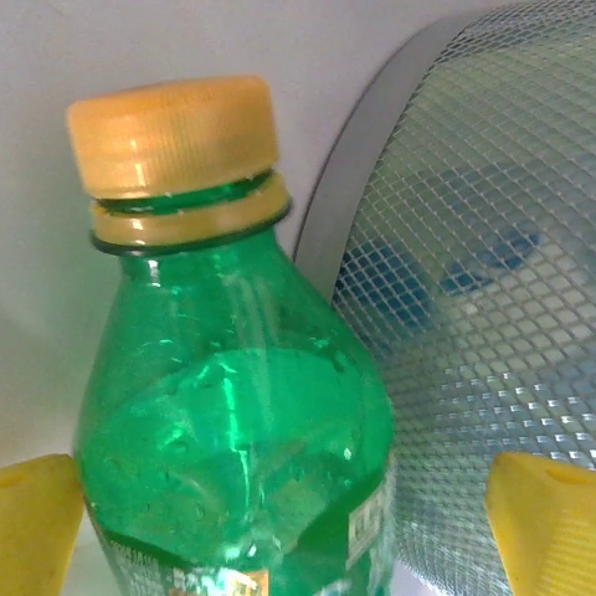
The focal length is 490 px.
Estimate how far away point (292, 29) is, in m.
0.12
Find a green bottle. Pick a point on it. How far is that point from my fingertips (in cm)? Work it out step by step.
Where the fingertips would meet: pixel (283, 479), depth ≈ 9.4 cm
Green bottle: pixel (237, 447), depth ≈ 7.0 cm
Ahead = object depth - fingertip depth = 7.0 - 9.4 = -2.4 cm
Right of the fingertips ≈ -0.7 cm
Down from the fingertips ≈ -1.3 cm
Distance = sqrt(ahead^2 + right^2 + down^2) = sqrt((-2.4)^2 + (-0.7)^2 + (-1.3)^2) = 2.8 cm
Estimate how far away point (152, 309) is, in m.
0.07
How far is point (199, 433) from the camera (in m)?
0.07
